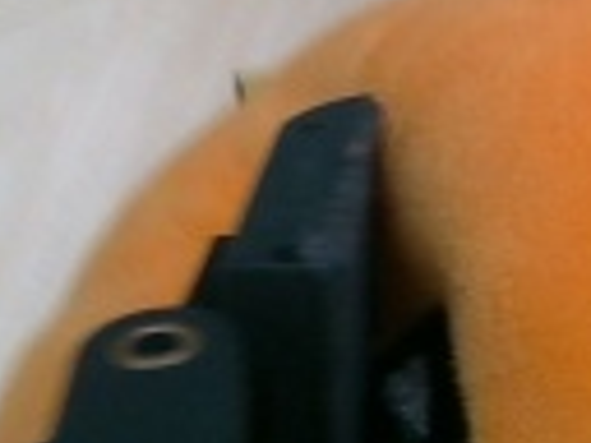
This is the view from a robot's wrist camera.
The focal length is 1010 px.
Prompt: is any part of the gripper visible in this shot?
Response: yes, part of the gripper is in view.

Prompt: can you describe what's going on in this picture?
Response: a black gripper part with a ringed hole is up close against a large, rounded orange object. a pale, whitish surface shows in the upper left. the whole picture is rather blurry.

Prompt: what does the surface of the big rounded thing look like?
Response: it looks soft and slightly fuzzy.

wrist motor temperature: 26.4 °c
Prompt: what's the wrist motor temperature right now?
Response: the wrist motor is at 26.4 °c.

Prompt: Distance between the plush near 588,89 and the spot at 477,214 please
Response: Approx. 0.025 m

